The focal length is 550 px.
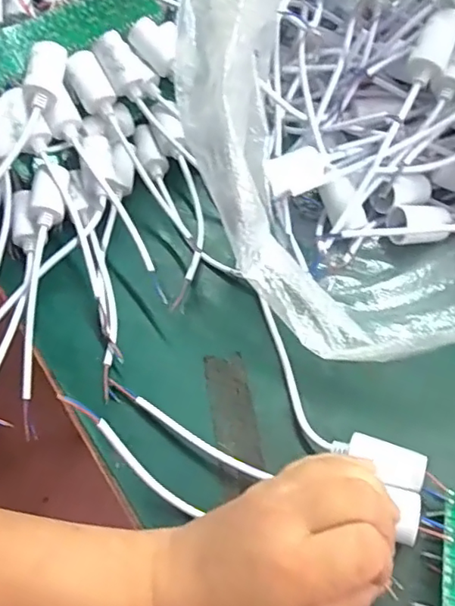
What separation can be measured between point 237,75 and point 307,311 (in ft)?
0.509

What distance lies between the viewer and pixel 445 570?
301mm

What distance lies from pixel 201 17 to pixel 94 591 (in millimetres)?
327

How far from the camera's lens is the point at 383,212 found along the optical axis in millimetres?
446

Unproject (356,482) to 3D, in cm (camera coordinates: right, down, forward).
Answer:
(6.3, 8.8, 27.3)

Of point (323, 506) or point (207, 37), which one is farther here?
point (207, 37)

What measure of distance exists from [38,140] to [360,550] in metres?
0.363

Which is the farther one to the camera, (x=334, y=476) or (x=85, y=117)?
(x=85, y=117)

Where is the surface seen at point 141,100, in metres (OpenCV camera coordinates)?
(-0.073, -0.172, 0.457)

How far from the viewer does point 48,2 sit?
0.446 meters

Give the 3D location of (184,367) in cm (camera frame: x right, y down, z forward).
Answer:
(-3.1, 4.6, 39.3)

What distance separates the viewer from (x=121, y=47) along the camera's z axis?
1.459 ft

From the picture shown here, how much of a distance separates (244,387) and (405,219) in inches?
7.01

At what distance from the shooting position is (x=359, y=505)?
0.865ft

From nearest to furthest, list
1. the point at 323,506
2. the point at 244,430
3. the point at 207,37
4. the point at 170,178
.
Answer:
the point at 323,506, the point at 207,37, the point at 244,430, the point at 170,178

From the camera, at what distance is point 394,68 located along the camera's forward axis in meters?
0.445

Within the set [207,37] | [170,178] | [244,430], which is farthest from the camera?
[170,178]

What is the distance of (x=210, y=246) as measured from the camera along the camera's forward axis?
1.491 ft

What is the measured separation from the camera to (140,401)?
371 millimetres

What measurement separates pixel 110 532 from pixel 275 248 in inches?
7.82

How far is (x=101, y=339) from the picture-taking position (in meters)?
0.399

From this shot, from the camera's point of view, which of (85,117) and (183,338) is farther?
(85,117)

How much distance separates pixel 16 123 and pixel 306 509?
1.149 feet
